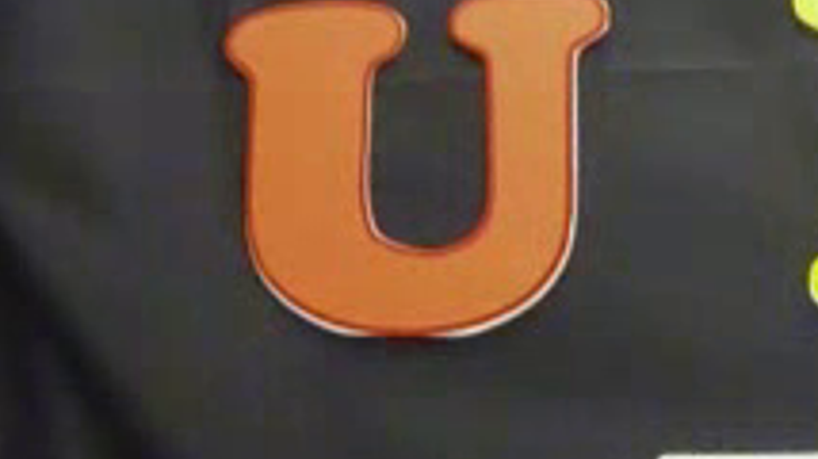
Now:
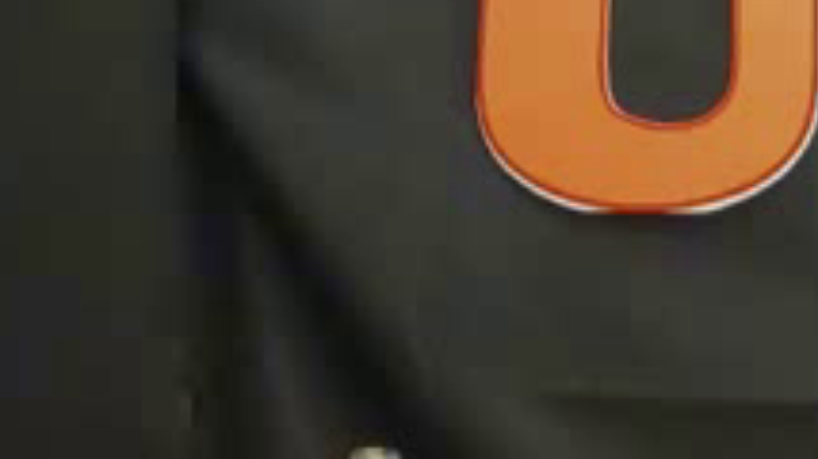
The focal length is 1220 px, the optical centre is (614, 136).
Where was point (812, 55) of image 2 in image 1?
[568, 178]
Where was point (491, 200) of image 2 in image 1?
[262, 326]
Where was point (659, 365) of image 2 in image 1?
out of view
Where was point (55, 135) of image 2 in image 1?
out of view
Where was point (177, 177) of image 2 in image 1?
out of view
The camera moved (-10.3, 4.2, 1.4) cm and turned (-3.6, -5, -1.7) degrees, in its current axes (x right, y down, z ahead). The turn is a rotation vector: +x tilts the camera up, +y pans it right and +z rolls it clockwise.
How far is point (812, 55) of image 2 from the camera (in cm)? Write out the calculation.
Match in image 1: (568, 178)
Lens distortion: too large to triangulate
Depth ≈ 88.3 cm
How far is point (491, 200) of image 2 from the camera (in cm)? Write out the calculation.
Match in image 1: (262, 326)
Lens distortion: too large to triangulate
Depth ≈ 91.1 cm
